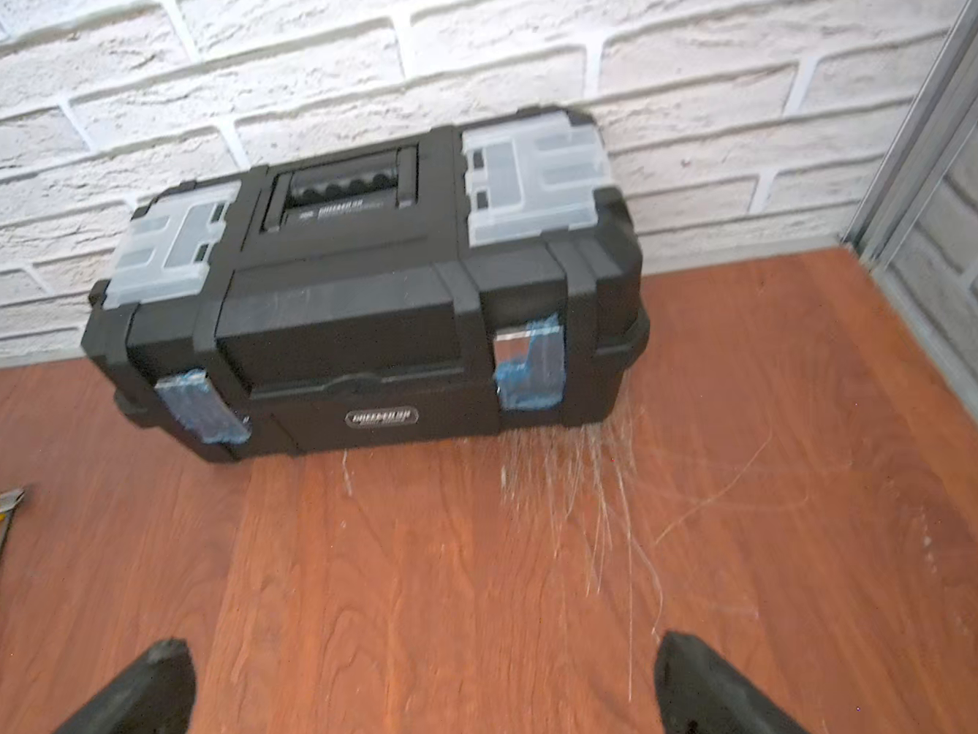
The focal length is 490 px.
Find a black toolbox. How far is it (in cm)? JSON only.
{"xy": [400, 290], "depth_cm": 31.3}
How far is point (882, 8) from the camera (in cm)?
37.2
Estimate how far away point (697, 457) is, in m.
0.39
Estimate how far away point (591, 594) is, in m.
0.35
